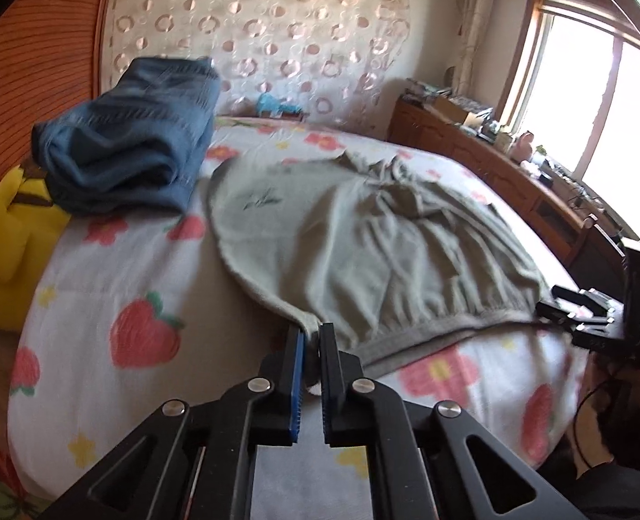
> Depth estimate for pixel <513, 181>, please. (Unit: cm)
102.5 cm
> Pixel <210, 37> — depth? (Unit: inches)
44.9 in
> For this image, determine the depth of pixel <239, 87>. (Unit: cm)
143.1 cm
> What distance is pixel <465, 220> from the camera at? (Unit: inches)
10.4 in
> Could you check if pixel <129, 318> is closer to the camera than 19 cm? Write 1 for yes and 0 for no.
1
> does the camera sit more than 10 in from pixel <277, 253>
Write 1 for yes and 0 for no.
0
